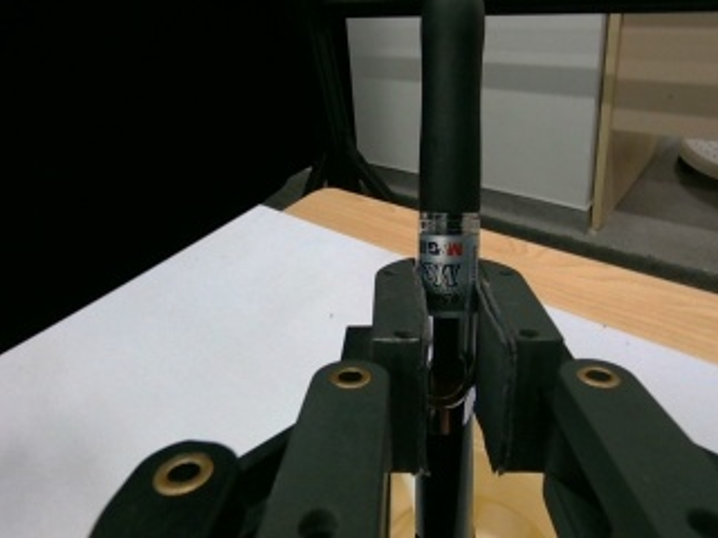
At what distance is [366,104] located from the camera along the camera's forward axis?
176.1 centimetres

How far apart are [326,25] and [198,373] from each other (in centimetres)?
118.1

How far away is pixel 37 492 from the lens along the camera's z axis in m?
0.320

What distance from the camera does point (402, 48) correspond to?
1.545m

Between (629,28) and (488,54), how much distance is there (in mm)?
381

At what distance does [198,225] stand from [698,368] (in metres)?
1.060

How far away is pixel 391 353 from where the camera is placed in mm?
75

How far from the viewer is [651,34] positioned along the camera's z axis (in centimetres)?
109.5

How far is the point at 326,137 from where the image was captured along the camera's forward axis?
4.775 ft

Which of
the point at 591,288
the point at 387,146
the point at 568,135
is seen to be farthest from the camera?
the point at 387,146

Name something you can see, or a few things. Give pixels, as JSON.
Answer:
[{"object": "pen", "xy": [449, 144]}]

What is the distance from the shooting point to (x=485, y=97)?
4.746ft

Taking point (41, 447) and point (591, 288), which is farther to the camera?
point (591, 288)

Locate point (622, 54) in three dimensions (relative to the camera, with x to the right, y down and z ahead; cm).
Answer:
(65.7, -53.5, 115.6)

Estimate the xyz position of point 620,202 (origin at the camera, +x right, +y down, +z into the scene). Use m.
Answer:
(0.864, -0.219, 1.537)

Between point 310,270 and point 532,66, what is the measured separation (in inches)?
45.02

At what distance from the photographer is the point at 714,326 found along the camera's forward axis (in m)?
0.337

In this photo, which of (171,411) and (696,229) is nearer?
(171,411)
